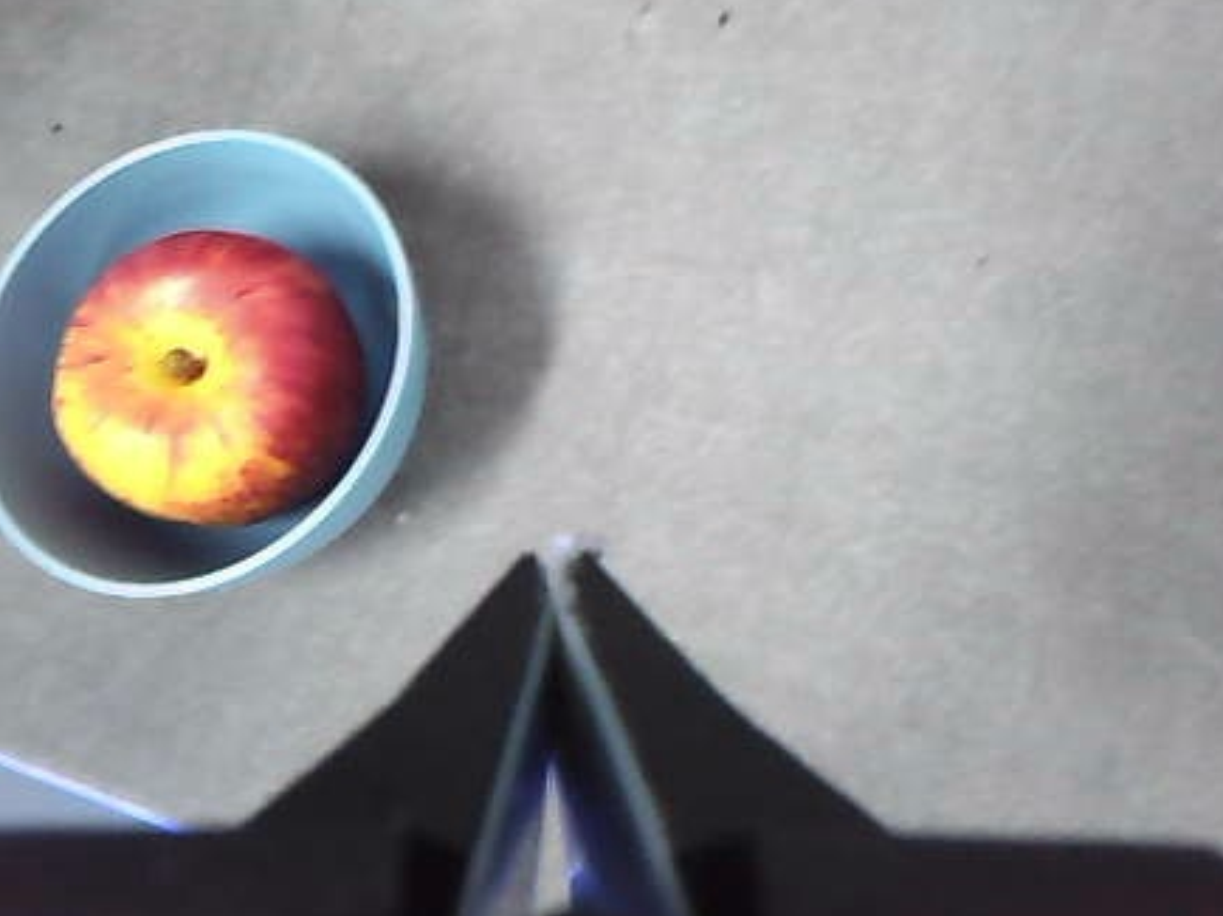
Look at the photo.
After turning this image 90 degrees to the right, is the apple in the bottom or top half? Top
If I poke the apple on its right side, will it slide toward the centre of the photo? No
